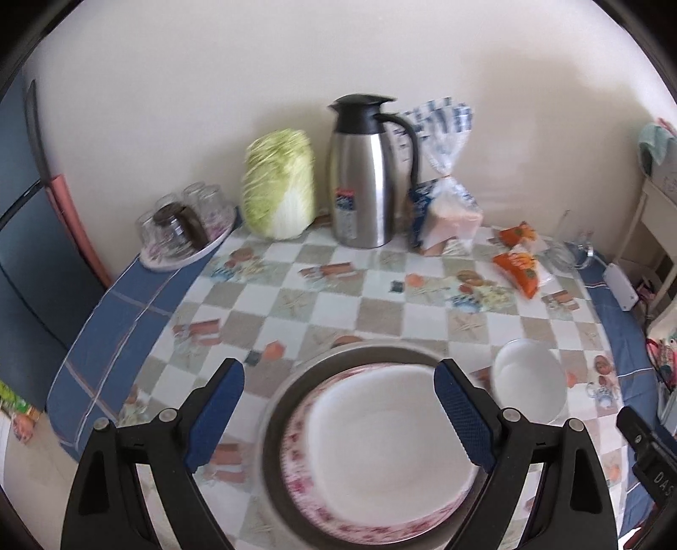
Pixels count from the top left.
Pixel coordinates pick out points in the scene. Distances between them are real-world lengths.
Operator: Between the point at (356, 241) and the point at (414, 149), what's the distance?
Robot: 20.0 centimetres.
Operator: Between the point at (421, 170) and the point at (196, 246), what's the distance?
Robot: 46.8 centimetres.
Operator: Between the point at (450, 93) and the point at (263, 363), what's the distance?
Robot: 56.5 centimetres.
